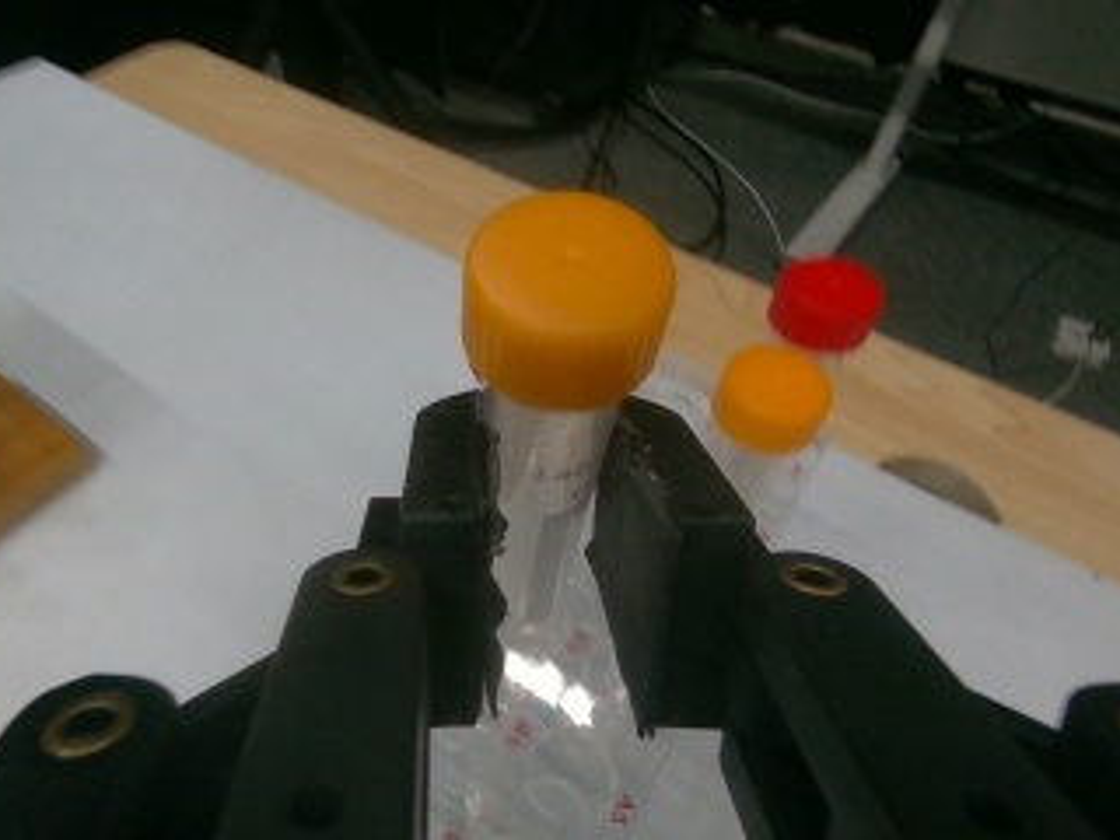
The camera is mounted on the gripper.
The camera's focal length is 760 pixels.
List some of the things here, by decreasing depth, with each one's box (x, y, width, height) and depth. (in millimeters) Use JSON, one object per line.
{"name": "clear plastic container", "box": [710, 343, 123, 199], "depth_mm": 144}
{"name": "clear plastic container", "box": [430, 192, 246, 648], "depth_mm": 71}
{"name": "orange-capped bottle", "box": [462, 192, 214, 434], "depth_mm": 71}

